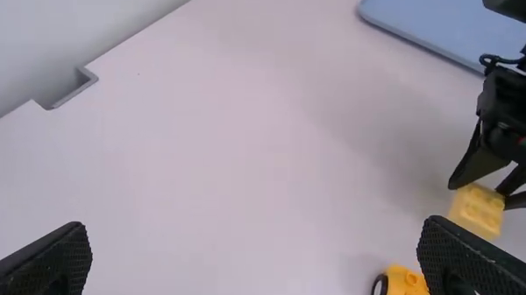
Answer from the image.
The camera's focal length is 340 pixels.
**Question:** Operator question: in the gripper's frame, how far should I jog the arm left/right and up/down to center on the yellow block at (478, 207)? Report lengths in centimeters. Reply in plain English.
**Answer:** To center the yellow block at (478, 207) on the tool axis, the gripper moves 19.0 cm right and 12.4 cm down.

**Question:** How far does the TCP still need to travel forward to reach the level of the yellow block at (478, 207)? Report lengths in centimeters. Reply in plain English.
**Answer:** Measured along the approach axis, the fingertips are short of the yellow block at (478, 207) by 15.3 cm.

